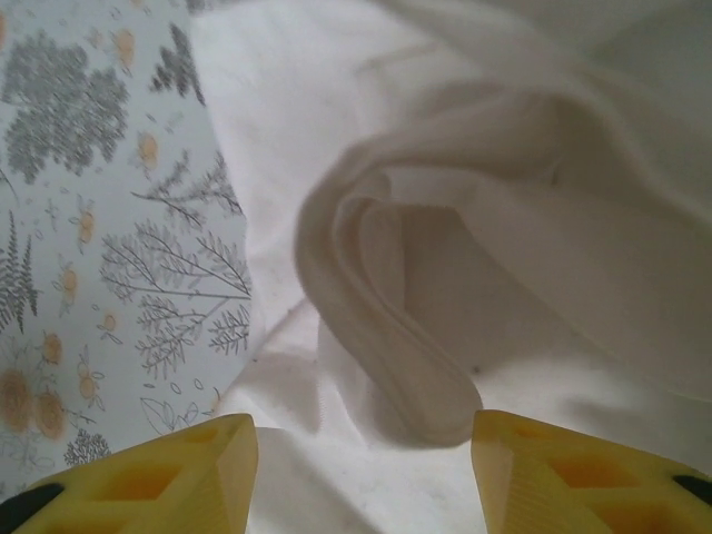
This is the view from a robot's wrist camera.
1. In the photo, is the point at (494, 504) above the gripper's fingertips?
no
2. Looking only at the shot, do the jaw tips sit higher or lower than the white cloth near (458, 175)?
lower
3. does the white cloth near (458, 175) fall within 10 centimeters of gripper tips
yes
